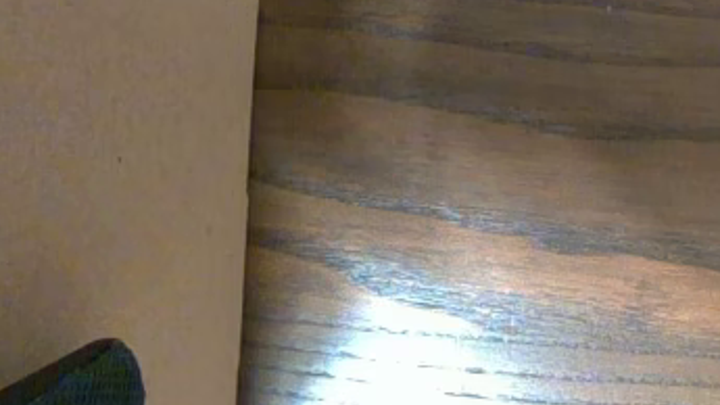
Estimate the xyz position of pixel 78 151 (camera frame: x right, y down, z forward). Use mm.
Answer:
(-40, -8, 103)

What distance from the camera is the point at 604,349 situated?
150 mm

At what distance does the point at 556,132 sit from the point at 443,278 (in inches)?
1.66

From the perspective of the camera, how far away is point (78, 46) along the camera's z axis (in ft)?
0.330

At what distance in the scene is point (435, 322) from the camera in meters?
0.158

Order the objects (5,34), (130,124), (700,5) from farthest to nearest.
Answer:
(700,5) → (130,124) → (5,34)

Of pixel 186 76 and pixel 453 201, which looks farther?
pixel 453 201

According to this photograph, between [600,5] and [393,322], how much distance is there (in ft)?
0.282

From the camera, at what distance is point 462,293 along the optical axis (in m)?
0.156

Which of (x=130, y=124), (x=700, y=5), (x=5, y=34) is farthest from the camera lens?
(x=700, y=5)

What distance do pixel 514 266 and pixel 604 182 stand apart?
2.8cm

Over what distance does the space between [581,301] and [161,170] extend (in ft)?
0.303

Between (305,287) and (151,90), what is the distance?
0.208 feet

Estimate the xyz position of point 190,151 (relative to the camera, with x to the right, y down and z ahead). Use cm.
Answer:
(-3.1, -1.0, 13.3)

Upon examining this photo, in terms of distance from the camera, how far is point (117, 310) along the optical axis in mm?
116

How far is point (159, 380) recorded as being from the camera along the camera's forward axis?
0.430 ft

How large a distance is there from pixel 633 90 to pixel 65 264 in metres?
0.113

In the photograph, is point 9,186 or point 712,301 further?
point 712,301

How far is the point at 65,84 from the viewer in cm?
9.9

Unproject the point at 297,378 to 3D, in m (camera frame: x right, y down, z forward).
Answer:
(-0.014, 0.041, 0.167)

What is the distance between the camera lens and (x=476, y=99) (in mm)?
150

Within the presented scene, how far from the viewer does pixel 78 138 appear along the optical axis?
103mm

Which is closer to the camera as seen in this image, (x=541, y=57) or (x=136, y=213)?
(x=136, y=213)
